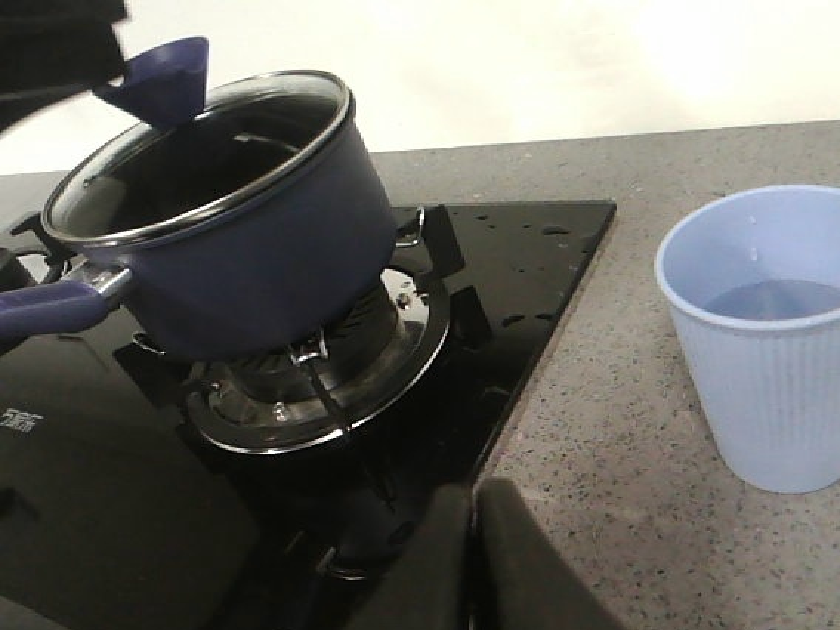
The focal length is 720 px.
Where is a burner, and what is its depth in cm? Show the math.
Position in the image: (303, 395)
Edge pixels: (202, 434), (448, 310)
Size in the image = sqrt((448 - 202)^2 + (434 - 310)^2) = 275 px
Real size ≈ 16.5 cm
Depth = focal length * real size / size in the image = 720 * 16.5 / 275 = 43.2 cm
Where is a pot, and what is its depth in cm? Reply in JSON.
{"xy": [238, 225], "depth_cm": 33.6}
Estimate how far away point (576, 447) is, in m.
0.36
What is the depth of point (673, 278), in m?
0.28
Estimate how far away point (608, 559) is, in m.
0.31
